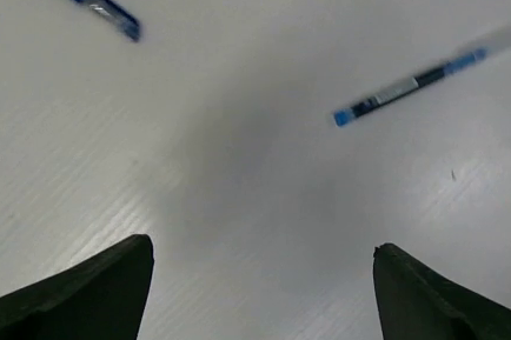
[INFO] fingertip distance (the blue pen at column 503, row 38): 26.2 cm.
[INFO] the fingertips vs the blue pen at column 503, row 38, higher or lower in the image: Lower.
